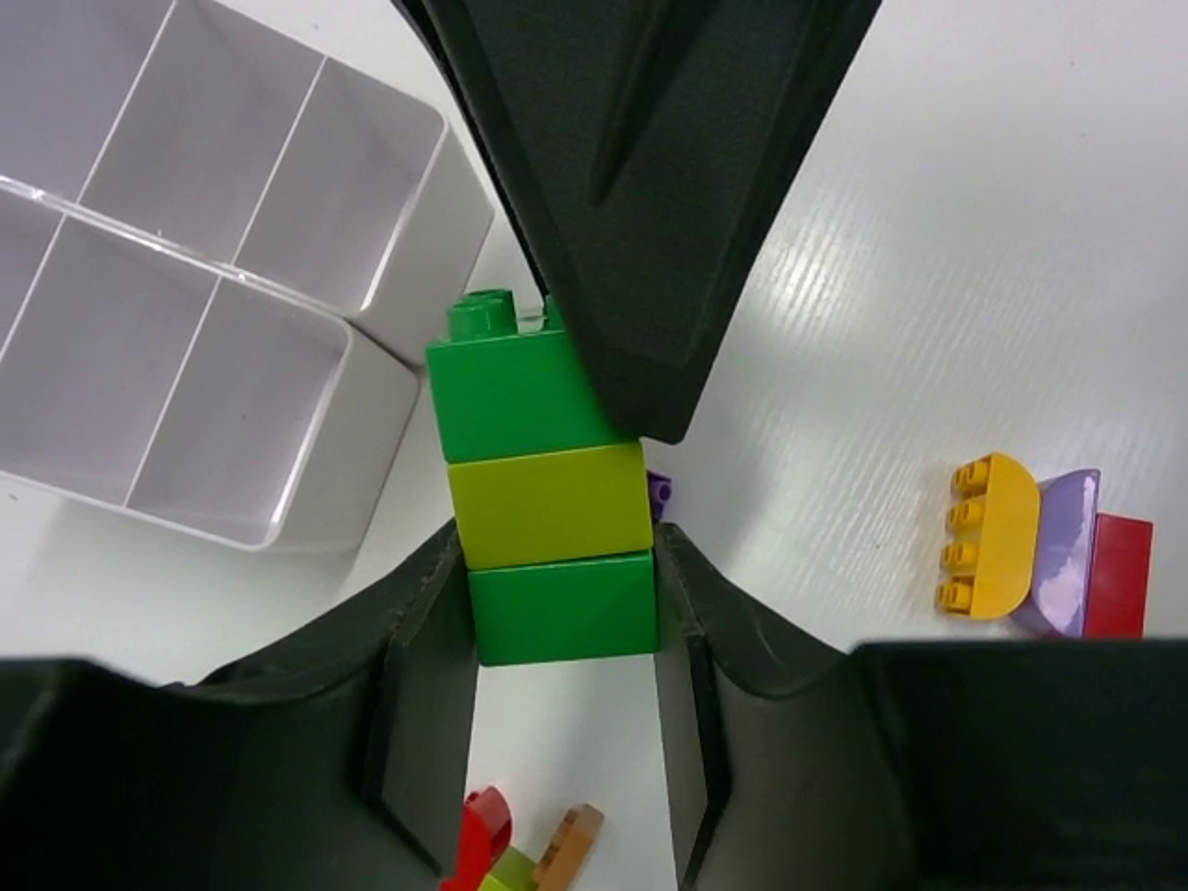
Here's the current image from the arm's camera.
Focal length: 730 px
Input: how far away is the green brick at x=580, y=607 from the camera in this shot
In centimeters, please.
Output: 12.6 centimeters
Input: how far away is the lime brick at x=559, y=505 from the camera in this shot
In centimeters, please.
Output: 12.1 centimeters
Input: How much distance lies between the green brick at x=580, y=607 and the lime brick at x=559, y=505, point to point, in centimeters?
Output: 1.9 centimeters
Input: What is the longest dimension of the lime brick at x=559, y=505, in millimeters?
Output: 32 millimeters
